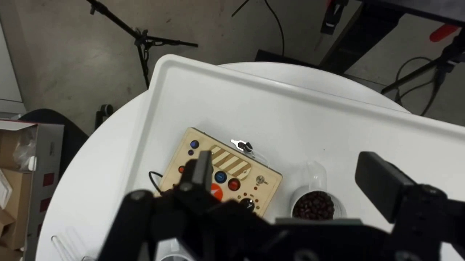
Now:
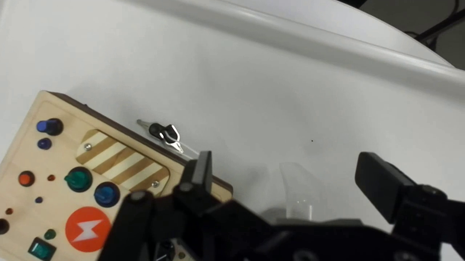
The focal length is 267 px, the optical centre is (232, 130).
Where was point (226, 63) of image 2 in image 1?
[276, 109]
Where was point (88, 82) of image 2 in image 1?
[204, 120]
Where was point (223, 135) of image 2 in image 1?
[275, 147]
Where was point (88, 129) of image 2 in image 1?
[211, 145]
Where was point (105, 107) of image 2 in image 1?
[213, 133]
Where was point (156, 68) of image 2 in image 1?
[239, 112]
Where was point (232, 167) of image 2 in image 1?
[281, 164]
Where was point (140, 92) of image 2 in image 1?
[231, 125]
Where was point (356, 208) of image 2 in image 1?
[350, 186]
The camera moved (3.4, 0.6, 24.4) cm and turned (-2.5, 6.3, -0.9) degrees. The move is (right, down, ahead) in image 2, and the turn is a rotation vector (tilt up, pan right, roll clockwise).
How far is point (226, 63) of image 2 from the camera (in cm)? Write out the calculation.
Match in image 1: (276, 109)
Lens distortion: small
Without the rotation = (276, 109) rotated by (2.5, -6.3, 0.9) degrees = (247, 98)
Shift in y = 98 - 63 = 35 px
Pixels from centre = 98 - 130 = -32 px
Depth = (focal length * move down - pixels from centre * move ahead) / shift = (267 * 0.6 - (-32) * 24.4) / 35 = (160.2 - (-780.8)) / 35 = 941 / 35 = 26.9 cm
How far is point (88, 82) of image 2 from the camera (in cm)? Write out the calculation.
Match in image 1: (204, 120)
Lens distortion: small
Without the rotation = (204, 120) rotated by (2.5, -6.3, 0.9) degrees = (174, 107)
Shift in x = 174 - 88 = 86 px
Pixels from centre = 174 - 232 = -58 px
Depth = (focal length * move right - pixels from centre * move ahead) / shift = (267 * 3.4 - (-58) * 24.4) / 86 = (907.8 - (-1415.2)) / 86 = 2323 / 86 = 27.0 cm
